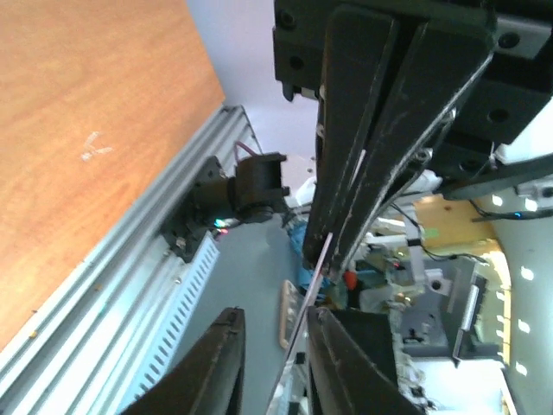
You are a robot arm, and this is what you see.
How far is the spot at (428, 395) beyond the spot at (205, 255) as seen from the camera in centimetres? -> 258.6
From where this photo was taken, how far away is the spot at (270, 311) in centimetres? -> 71.6
From the camera's point of view, is the spot at (93, 230) more than 20 cm away? -> Yep.
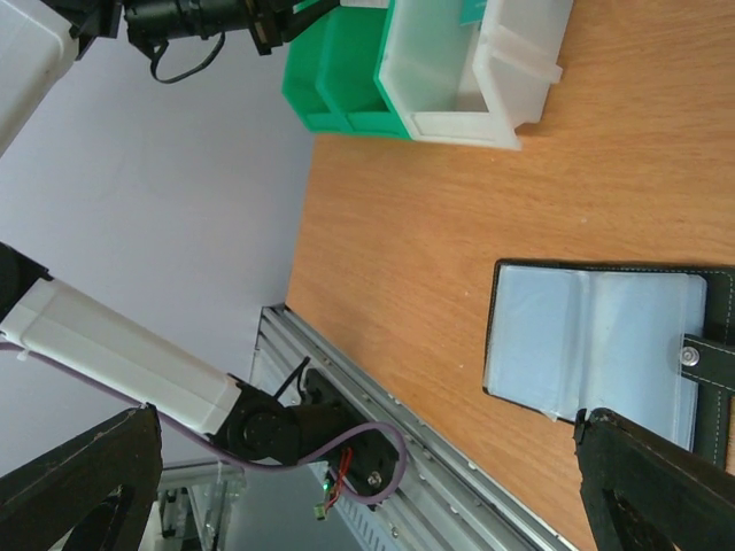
How far is the spot at (285, 366) beyond the spot at (431, 402) as seen from the camera in centimetres? -> 26.8
From where this photo was taken, how far away is the spot at (685, 367) in centimetres? -> 22.2
From the camera's point of view, is the spot at (231, 138) more than 200 cm away? -> Nope.
